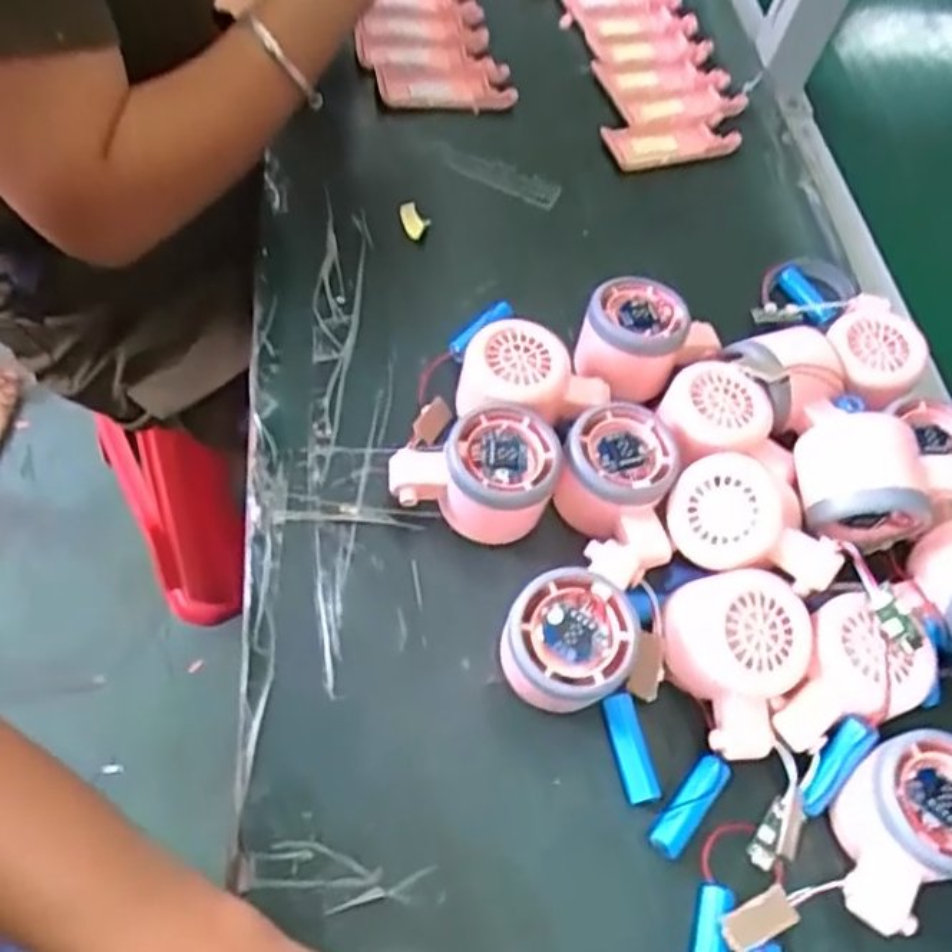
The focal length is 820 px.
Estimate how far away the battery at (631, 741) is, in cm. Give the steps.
Edge pixels: (612, 695), (647, 804)
Actual span ~ 5.4 cm
Apparent span = sqrt((647 - 612)**2 + (804 - 695)**2) = 114 px
Depth = focal length * actual span / apparent span = 820 * 5.4 / 114 = 38.8 cm
